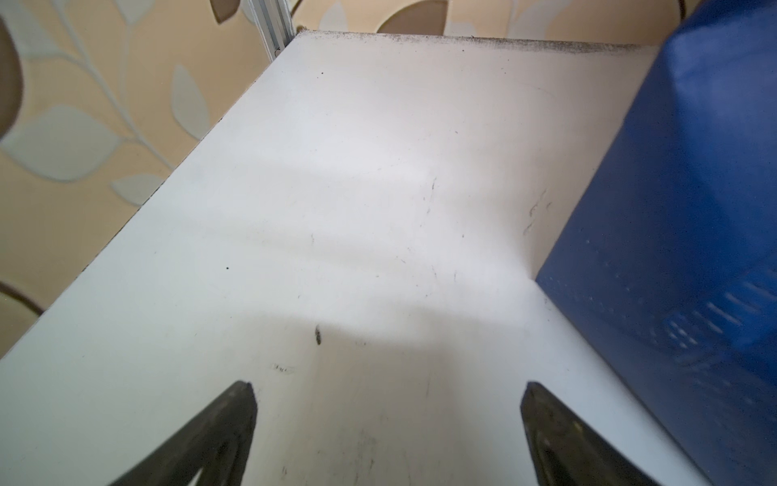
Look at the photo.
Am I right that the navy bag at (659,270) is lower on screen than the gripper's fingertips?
No.
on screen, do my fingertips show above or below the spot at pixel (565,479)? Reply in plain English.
In the photo, the fingertips are above the spot at pixel (565,479).
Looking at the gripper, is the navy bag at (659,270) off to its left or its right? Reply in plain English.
I'm going with right.
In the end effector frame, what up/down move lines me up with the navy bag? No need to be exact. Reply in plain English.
Go 4 centimetres up.
